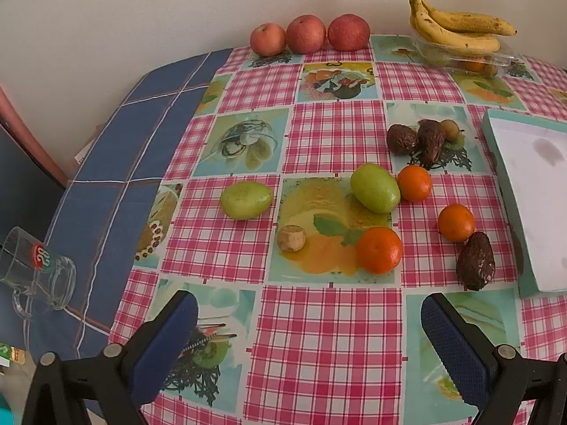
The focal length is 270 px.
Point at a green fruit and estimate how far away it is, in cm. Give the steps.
Position in the image: (374, 187)
Edge pixels: (355, 170), (395, 206)
Span in pixels = √((395 − 355)² + (206 − 170)²) = 54 px
Actual span ≈ 5.0 cm
Depth = focal length × actual span ÷ span in pixels = 270 × 5.0 ÷ 54 = 25.0 cm
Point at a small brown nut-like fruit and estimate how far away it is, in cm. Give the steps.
Position in the image: (291, 238)
Edge pixels: (276, 238), (306, 238)
Span in pixels = 306 − 276 = 30 px
Actual span ≈ 2.6 cm
Depth = focal length × actual span ÷ span in pixels = 270 × 2.6 ÷ 30 = 23.4 cm
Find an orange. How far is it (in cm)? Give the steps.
Position in the image: (379, 246)
Edge pixels: (379, 226), (379, 274)
Span in pixels = 274 − 226 = 48 px
Actual span ≈ 3.9 cm
Depth = focal length × actual span ÷ span in pixels = 270 × 3.9 ÷ 48 = 21.9 cm
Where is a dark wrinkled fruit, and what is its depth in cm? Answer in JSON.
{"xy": [477, 262], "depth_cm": 19.1}
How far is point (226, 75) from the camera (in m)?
0.442
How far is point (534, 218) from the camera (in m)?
0.221
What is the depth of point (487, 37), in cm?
31.0
